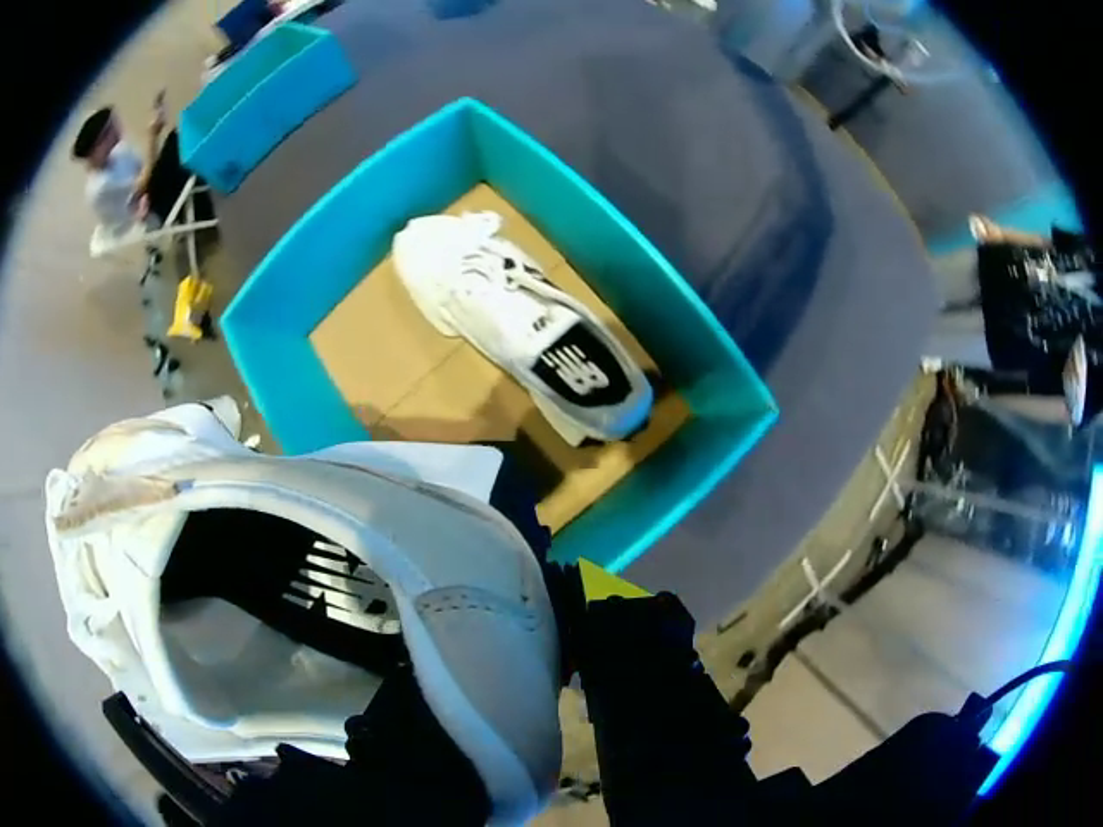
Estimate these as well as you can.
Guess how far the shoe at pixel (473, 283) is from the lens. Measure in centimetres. Around 27.1 cm.
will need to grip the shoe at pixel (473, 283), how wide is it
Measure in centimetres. Around 7.4 cm.
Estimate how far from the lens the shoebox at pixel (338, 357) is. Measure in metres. Around 0.355 m.
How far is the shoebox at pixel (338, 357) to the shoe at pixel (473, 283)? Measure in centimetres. Around 19.7 cm.
